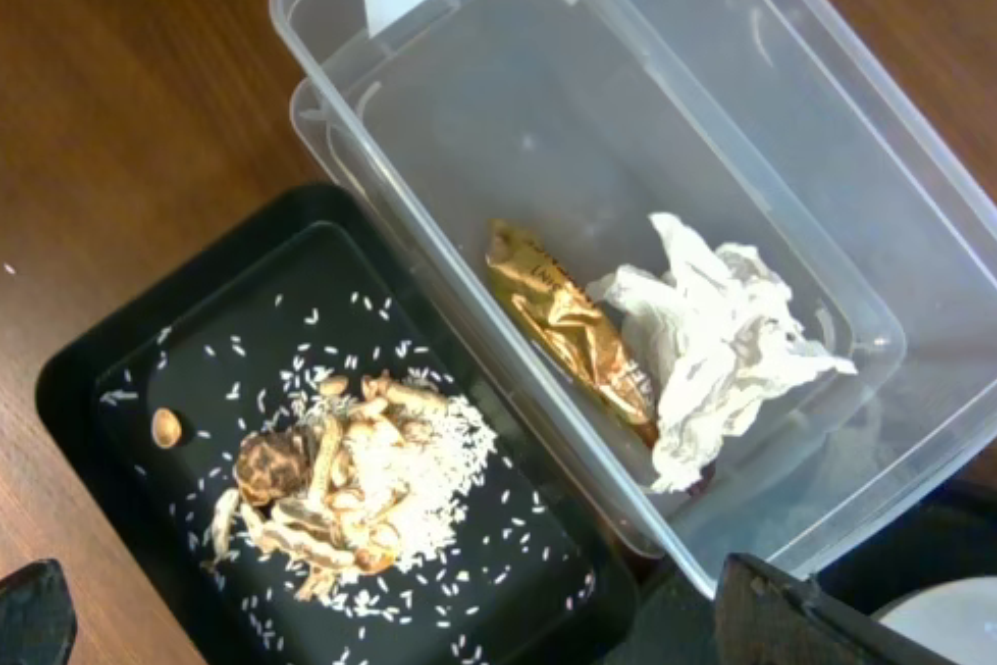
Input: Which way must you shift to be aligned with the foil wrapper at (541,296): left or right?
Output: right
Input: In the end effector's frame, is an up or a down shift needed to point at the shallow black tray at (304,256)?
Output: down
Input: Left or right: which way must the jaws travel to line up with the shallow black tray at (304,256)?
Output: left
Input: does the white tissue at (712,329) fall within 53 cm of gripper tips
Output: yes
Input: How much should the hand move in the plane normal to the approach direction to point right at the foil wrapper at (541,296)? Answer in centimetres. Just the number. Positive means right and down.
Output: [7.1, 4.7]
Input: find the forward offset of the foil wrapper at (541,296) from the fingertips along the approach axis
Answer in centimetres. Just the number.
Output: 24.3
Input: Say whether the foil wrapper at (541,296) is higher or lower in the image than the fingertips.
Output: higher
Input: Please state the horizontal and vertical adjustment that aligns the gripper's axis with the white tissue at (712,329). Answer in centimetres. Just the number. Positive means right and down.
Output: [14.8, 5.3]
